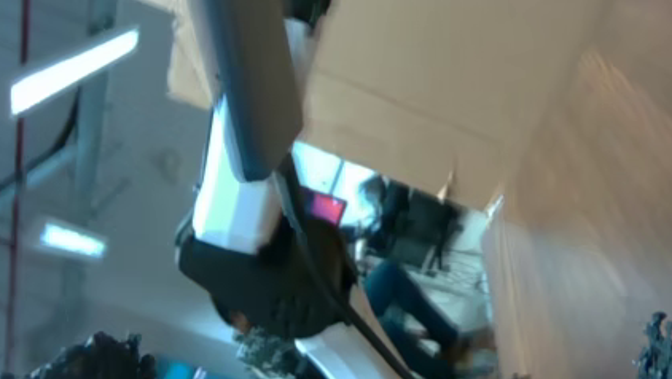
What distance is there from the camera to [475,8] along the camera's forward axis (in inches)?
33.34

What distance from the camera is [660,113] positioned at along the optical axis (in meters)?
0.547

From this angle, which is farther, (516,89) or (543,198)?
(516,89)

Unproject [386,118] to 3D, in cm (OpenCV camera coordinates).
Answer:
(9.9, -13.7, 98.9)

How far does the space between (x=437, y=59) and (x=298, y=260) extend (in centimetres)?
62.0

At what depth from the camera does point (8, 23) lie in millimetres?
3986

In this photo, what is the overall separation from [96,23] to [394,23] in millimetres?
3821

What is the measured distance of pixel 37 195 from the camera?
495.9 cm

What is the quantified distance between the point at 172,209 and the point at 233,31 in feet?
15.953

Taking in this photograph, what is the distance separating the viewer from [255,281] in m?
0.394

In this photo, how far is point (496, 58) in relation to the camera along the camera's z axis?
881mm

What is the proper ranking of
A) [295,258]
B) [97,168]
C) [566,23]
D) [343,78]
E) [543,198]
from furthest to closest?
1. [97,168]
2. [343,78]
3. [566,23]
4. [543,198]
5. [295,258]

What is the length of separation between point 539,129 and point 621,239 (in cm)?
38.5

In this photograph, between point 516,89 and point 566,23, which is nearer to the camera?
point 566,23

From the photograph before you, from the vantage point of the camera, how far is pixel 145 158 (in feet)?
15.264

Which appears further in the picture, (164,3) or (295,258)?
(164,3)

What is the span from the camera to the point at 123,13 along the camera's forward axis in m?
4.089

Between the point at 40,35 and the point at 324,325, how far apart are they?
4.528 m

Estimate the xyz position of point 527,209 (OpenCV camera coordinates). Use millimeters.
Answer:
(312, 32, 812)

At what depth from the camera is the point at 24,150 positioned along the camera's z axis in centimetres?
462.2

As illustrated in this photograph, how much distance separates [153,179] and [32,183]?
112.7cm

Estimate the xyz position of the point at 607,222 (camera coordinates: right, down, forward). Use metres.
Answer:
(0.320, 0.039, 0.579)

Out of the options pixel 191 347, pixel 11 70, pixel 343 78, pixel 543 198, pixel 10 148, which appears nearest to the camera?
pixel 543 198
